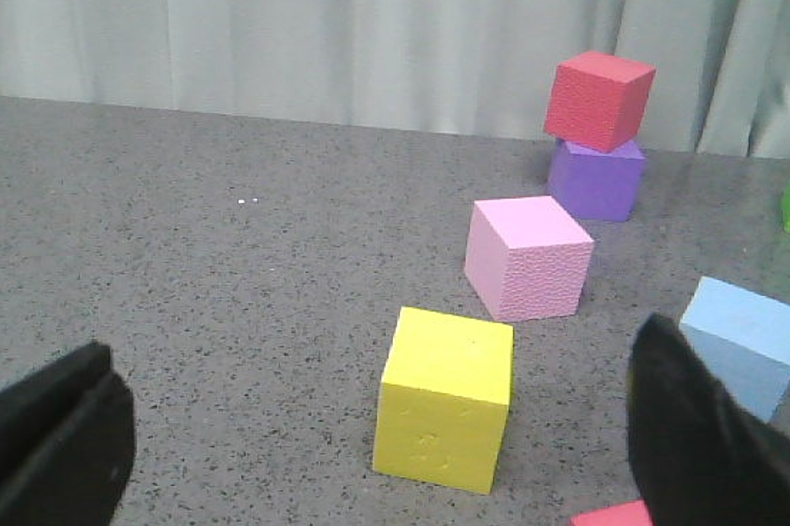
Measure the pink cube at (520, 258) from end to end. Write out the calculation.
Physical span ≈ 8.7 cm
Edges: (466, 258), (589, 258)
Span in pixels = 589 - 466 = 123 px
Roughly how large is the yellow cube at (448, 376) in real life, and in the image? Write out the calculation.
Physical span ≈ 8.3 cm
Edges: (427, 480), (461, 318)
Span in pixels = sqrt((461 - 427)^2 + (480 - 318)^2) = 166 px
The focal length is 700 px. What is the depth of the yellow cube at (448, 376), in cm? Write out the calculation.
Distance from the camera = focal length * physical span / span in pixels = 700 * 8.3 / 166 = 35.0 cm
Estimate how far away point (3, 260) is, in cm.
48.6
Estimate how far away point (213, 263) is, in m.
0.50
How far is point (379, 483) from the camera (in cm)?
35.1
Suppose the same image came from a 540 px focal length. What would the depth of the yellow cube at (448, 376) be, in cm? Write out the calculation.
Distance from the camera = focal length * physical span / span in pixels = 540 * 8.3 / 166 = 27.0 cm
